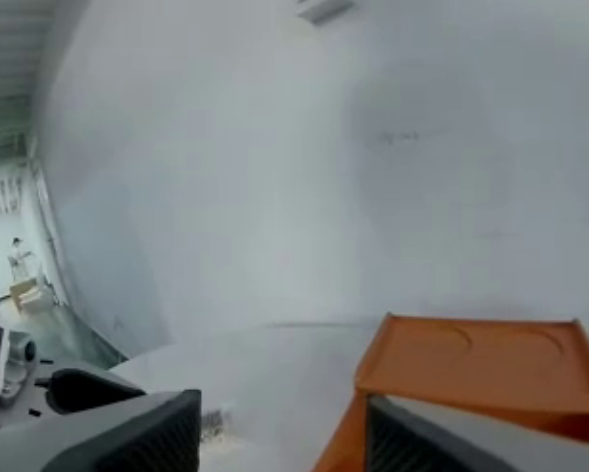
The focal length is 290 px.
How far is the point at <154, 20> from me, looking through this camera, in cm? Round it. I'd estimate 68 centimeters.
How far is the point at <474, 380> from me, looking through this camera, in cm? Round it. Roughly 24 centimeters.
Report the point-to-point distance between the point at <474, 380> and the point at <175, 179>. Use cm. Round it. roughly 81 centimeters
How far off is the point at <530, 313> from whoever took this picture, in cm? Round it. 35 centimeters, roughly.
